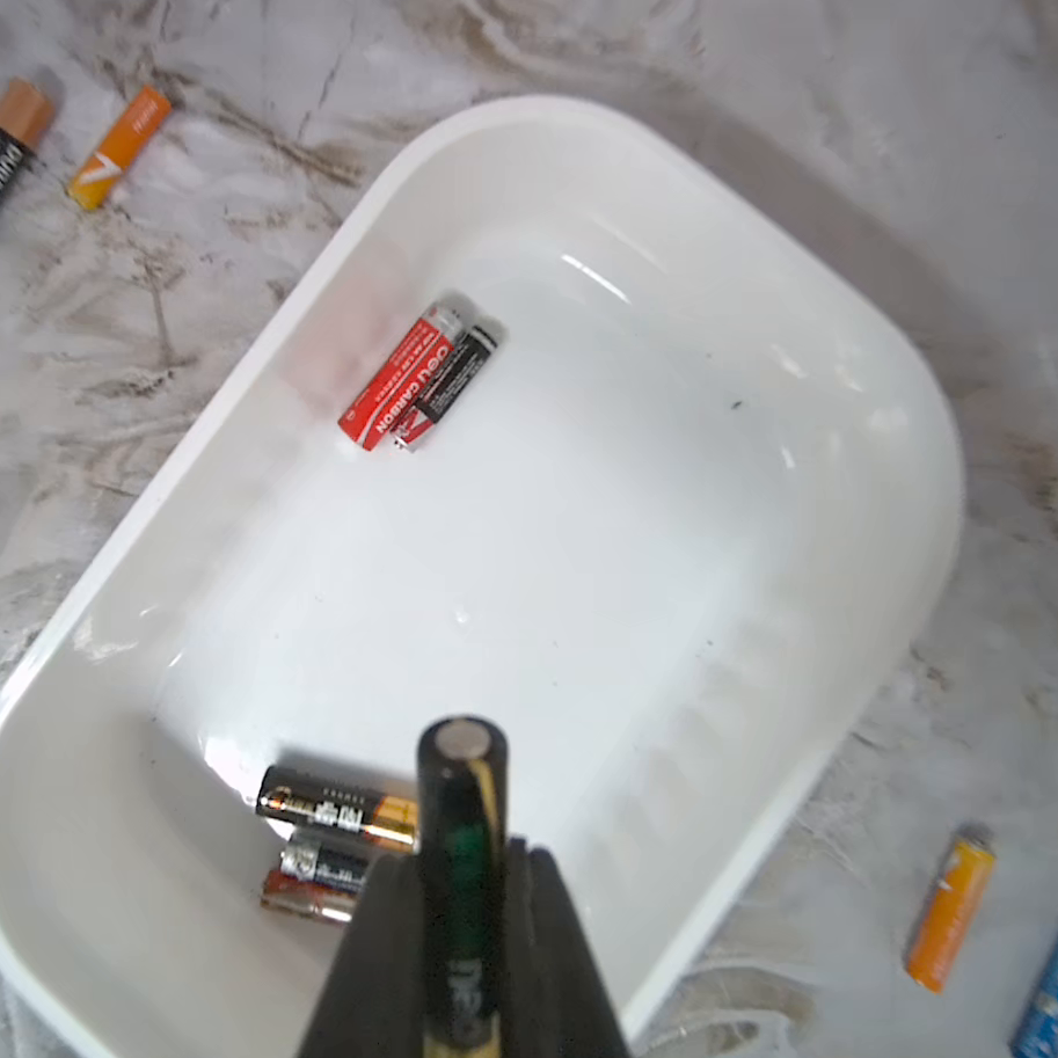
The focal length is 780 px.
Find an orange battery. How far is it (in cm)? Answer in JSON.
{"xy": [146, 112], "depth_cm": 25.4}
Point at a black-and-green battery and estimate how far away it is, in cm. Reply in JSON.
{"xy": [462, 745], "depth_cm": 8.5}
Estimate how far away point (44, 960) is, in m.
0.188
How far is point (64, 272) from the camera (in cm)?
26.0
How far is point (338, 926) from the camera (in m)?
0.240
